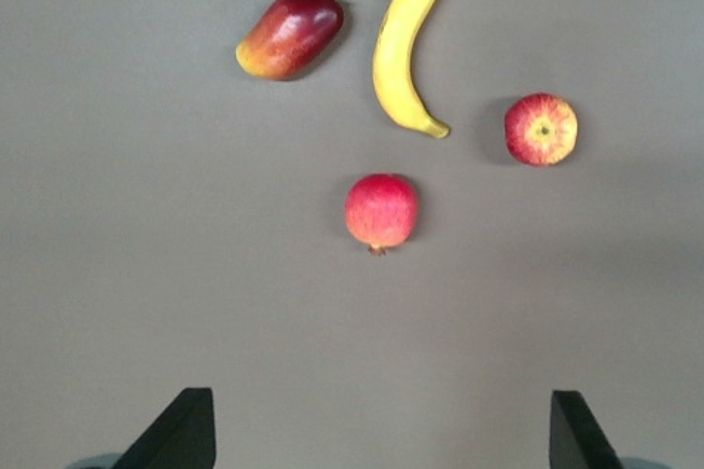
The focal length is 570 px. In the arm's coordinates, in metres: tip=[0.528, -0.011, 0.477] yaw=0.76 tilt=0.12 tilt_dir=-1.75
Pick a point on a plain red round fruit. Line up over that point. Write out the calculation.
Plain red round fruit: pixel (381, 205)
Spot straight below the gripper: (450, 190)
Offset right in the image: about -0.068 m
Offset up in the image: about -0.006 m
Image right, in the arm's axes = (cos(yaw), sin(yaw)) = (cos(0.76), sin(0.76)) = (0.725, 0.689)
Image up, in the arm's axes = (-sin(yaw), cos(yaw)) = (-0.689, 0.725)
Move = offset right * image right + offset up * image up = -0.068 * (0.725, 0.689) + (-0.006) * (-0.689, 0.725) = (-0.045, -0.051) m
New position = tip + move = (0.528, -0.011) + (-0.045, -0.051) = (0.483, -0.062) m
Length of the move = sqrt((-0.045)^2 + (-0.051)^2) = 0.068 m
Lined up to begin with (within 0.02 m)? 0.068 >= 0.02, so no
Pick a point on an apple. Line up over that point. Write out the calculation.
Apple: pixel (539, 120)
Spot straight below the gripper: (450, 190)
Offset right in the image: about 0.089 m
Offset up in the image: about 0.077 m
Image right, in the arm's axes = (cos(yaw), sin(yaw)) = (cos(0.76), sin(0.76)) = (0.725, 0.689)
Image up, in the arm's axes = (-sin(yaw), cos(yaw)) = (-0.689, 0.725)
Move = offset right * image right + offset up * image up = 0.089 * (0.725, 0.689) + 0.077 * (-0.689, 0.725) = (0.011, 0.117) m
New position = tip + move = (0.528, -0.011) + (0.011, 0.117) = (0.539, 0.106) m
Length of the move = sqrt(0.011^2 + 0.117^2) = 0.118 m
Lined up to begin with (within 0.02 m)? 0.118 >= 0.02, so no
